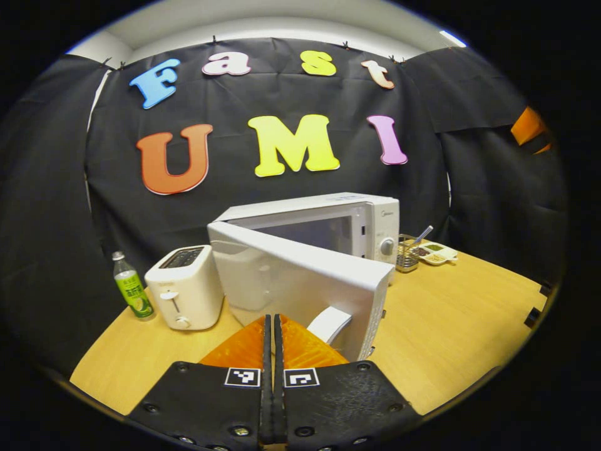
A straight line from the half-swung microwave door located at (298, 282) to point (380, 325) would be 271 mm long.
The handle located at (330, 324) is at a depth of 120 mm.
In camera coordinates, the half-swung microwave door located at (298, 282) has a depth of 153 mm.
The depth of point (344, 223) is 442 mm.
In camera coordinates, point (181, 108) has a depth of 542 mm.
